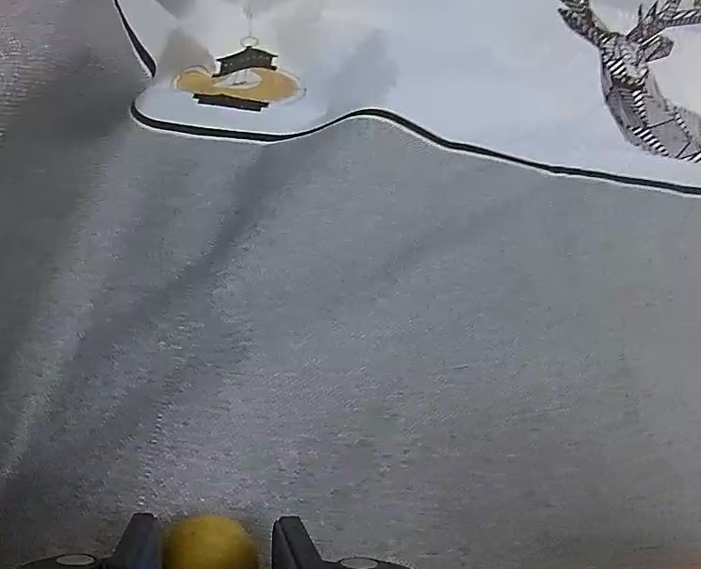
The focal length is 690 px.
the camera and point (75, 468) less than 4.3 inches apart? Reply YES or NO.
NO
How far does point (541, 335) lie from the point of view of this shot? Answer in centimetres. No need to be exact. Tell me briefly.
The z-distance from the camera to point (541, 335) is 24 centimetres.
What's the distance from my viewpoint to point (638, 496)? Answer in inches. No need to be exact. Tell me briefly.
Measured from the camera, point (638, 496) is 8 inches away.
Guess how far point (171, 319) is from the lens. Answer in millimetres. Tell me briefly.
The z-distance from the camera to point (171, 319) is 223 millimetres.
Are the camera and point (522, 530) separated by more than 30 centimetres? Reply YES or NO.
NO
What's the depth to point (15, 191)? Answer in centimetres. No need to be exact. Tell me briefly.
From where the picture was taken, point (15, 191) is about 16 centimetres away.
